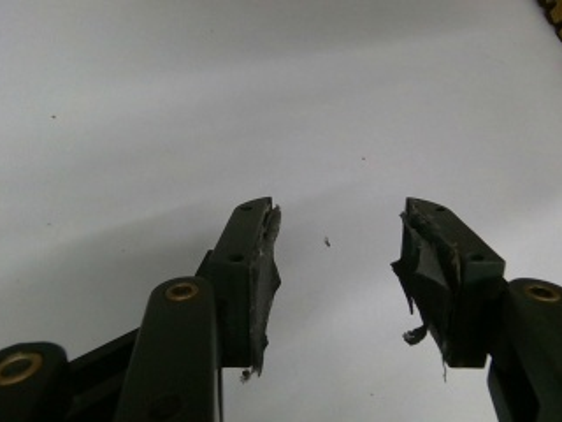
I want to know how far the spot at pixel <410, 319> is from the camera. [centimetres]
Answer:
About 17.8 cm
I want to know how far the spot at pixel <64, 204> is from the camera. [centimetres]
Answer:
About 15.2 cm
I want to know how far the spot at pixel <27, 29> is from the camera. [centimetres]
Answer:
About 16.9 cm
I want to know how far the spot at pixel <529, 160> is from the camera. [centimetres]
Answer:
About 23.8 cm
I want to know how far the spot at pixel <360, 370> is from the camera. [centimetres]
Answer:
About 16.4 cm
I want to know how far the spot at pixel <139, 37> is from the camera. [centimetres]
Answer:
About 18.3 cm
